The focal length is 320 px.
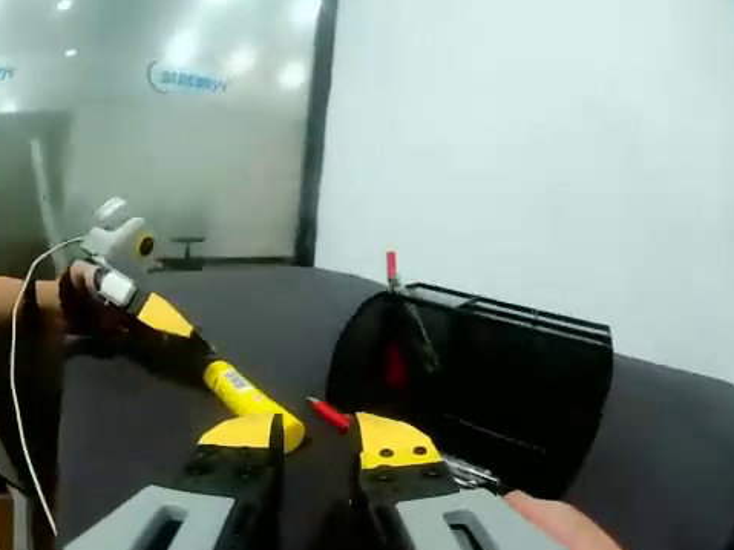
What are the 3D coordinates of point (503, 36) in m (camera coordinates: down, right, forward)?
(-0.509, 0.320, 0.520)

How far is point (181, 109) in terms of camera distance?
678 mm

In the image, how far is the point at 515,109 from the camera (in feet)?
1.783

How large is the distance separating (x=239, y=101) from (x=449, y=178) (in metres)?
0.621

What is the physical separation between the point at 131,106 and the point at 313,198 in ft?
2.030

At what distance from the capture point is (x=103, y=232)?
0.248 metres

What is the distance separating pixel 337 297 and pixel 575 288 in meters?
0.467

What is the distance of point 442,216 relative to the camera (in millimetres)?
698

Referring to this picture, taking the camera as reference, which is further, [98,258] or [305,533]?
[98,258]

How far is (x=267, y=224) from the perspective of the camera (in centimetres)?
94.4

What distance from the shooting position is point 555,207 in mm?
518

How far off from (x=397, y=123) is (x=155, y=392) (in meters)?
0.771

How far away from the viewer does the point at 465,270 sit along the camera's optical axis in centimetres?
66.7

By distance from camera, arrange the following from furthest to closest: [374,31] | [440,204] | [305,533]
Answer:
[374,31]
[440,204]
[305,533]

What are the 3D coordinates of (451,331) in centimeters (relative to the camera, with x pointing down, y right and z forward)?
(4.8, 7.2, 26.6)

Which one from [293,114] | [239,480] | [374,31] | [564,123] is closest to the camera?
[239,480]

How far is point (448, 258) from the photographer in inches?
27.39

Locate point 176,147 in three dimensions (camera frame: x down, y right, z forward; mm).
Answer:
(-338, -492, 700)

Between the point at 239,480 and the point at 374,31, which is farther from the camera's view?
the point at 374,31

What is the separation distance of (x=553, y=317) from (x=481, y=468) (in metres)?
0.156

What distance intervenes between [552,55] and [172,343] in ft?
2.614

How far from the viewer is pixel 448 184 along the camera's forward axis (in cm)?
67.8

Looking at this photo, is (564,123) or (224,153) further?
(224,153)
